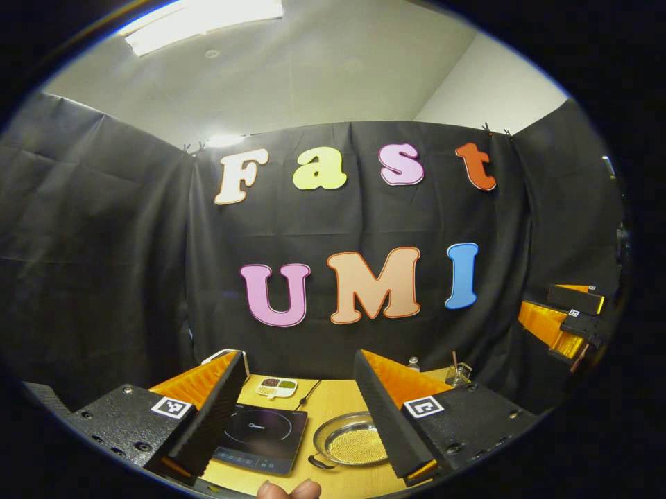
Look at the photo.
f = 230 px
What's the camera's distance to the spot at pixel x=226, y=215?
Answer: approximately 91.5 cm
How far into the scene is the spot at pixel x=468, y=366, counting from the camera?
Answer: approximately 62.7 cm
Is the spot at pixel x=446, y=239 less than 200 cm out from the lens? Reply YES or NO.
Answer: YES
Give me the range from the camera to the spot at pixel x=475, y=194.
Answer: approximately 78.2 cm
